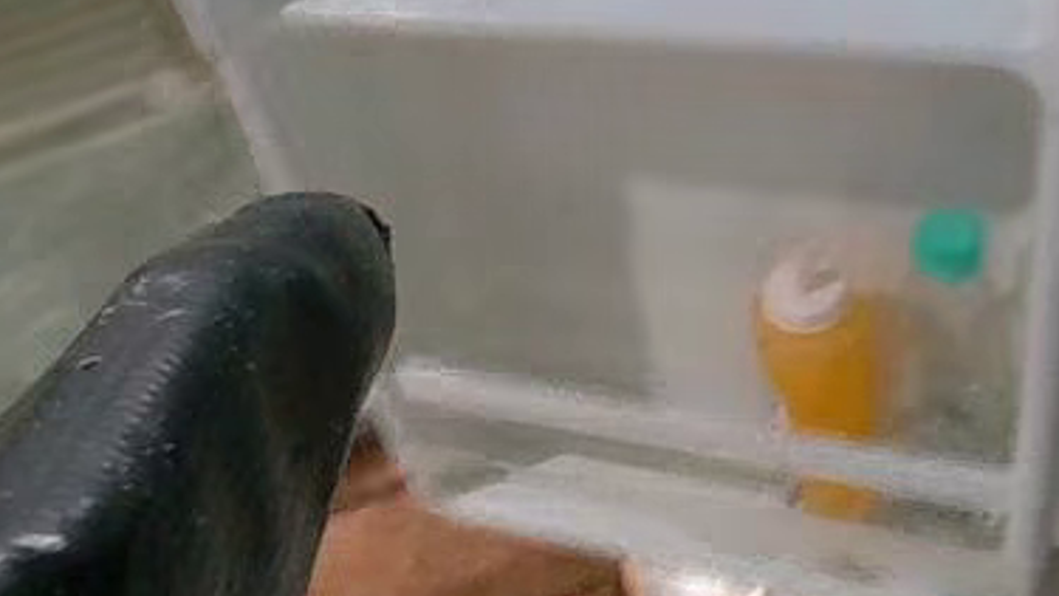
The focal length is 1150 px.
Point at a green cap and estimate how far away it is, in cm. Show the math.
Pixel: (953, 235)
Opposite edges: (950, 210), (950, 283)
Span in the image = 283 - 210 = 73 px
Actual span ≈ 3.2 cm
Distance = focal length × actual span / span in the image = 1150 × 3.2 / 73 = 50.4 cm
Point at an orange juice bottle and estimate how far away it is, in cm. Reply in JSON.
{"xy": [814, 320], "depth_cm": 53.9}
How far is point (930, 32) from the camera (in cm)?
38.9
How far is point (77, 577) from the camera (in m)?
0.057
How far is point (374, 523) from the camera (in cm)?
80.0
